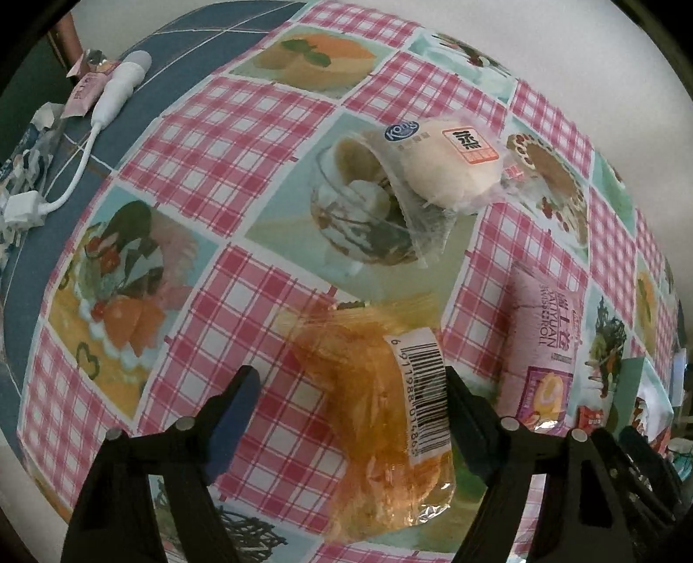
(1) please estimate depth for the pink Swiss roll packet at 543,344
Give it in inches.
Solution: about 4 in
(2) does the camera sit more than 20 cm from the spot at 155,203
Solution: no
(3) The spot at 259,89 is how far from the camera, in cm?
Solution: about 16 cm
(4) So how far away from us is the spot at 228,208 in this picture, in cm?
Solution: about 14 cm
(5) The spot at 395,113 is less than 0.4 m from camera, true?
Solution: yes
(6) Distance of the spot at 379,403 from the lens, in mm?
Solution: about 95 mm
